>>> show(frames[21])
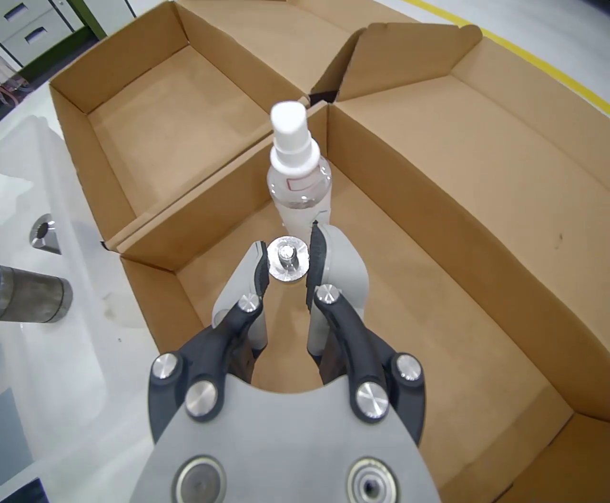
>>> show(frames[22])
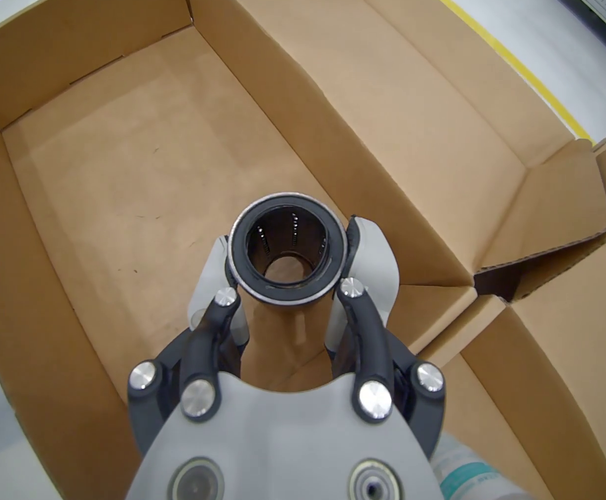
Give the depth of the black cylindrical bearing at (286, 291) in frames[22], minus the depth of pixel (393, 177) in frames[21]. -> -3.3 inches
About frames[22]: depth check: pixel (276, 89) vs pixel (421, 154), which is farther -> pixel (276, 89)
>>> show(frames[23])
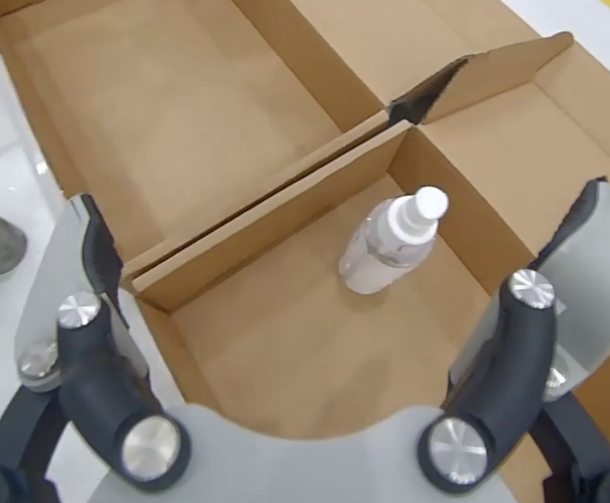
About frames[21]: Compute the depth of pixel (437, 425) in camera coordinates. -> 6.3 inches
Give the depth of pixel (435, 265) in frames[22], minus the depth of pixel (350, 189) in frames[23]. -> -7.1 inches
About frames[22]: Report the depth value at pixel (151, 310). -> 6.4 inches
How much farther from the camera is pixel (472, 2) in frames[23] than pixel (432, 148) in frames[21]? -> 9.2 inches
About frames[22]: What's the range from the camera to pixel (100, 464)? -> 4.4 inches
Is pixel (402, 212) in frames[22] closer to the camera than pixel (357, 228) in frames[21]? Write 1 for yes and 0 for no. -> 1
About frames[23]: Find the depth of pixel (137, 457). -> 2.4 inches
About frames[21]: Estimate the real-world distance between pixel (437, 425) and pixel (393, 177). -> 7.7 inches
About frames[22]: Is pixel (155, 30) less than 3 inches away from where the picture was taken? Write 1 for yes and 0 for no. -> 0
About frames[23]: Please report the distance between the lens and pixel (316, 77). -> 13.1 inches
